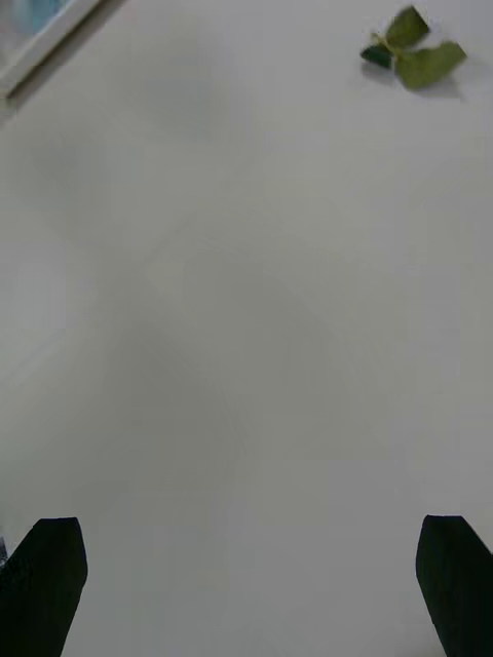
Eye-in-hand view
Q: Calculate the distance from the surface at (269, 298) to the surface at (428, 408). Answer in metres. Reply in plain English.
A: Approximately 0.157 meters.
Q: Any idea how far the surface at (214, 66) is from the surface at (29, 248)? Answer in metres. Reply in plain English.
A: They're about 0.326 meters apart.
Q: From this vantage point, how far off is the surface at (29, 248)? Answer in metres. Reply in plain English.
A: About 0.527 meters from the camera.
